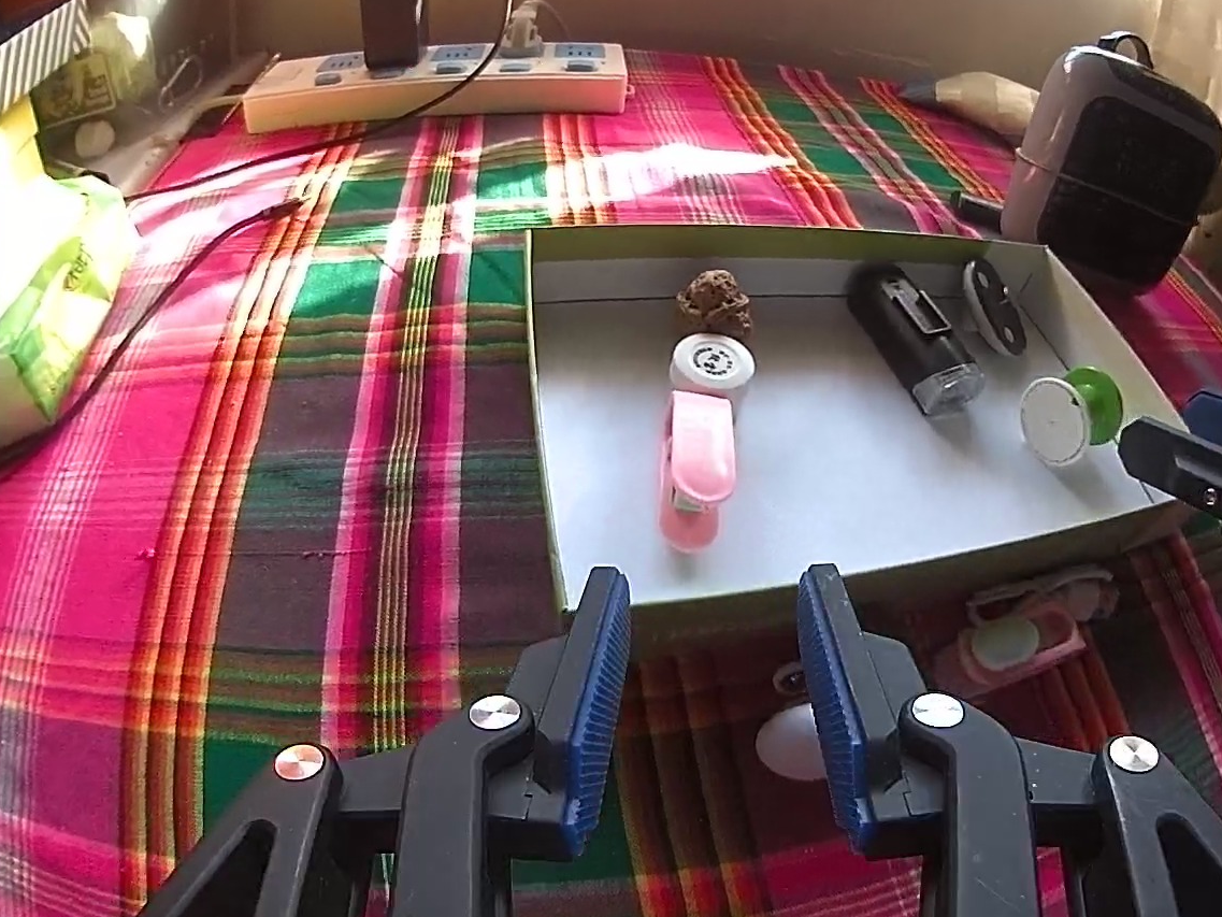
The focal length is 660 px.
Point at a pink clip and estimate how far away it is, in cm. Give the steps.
Location: (701, 420)
Edges: (695, 551), (701, 395)
Apparent size = √((701 − 695)² + (551 − 395)²) = 156 px
Physical size ≈ 4.6 cm
Depth = focal length × physical size ÷ apparent size = 660 × 4.6 ÷ 156 = 19.5 cm
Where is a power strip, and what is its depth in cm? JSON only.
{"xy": [576, 76], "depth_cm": 35.9}
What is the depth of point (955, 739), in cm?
7.1
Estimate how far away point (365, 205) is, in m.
0.281
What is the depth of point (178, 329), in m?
0.207
